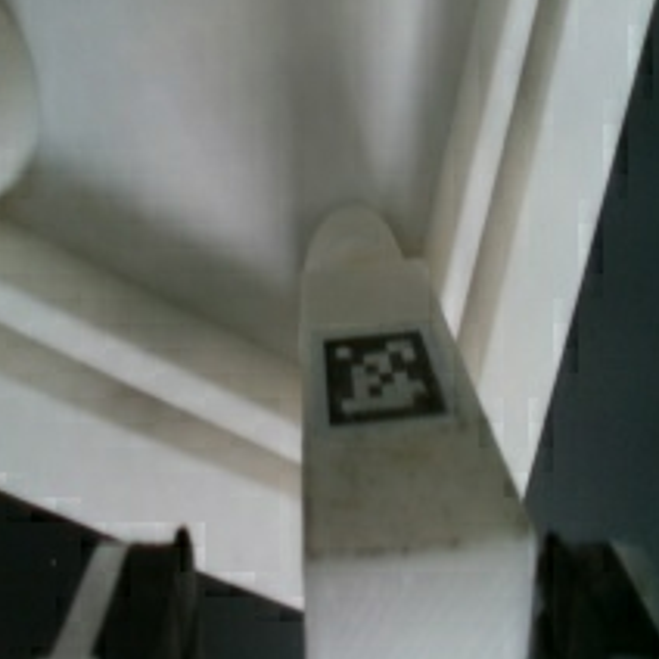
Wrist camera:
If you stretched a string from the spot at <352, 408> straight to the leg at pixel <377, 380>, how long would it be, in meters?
Approx. 0.007 metres.

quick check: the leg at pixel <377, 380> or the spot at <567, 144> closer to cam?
The leg at pixel <377, 380>.

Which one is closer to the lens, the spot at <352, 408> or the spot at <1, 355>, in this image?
The spot at <352, 408>.

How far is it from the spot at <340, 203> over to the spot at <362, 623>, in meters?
Approx. 0.097 metres.

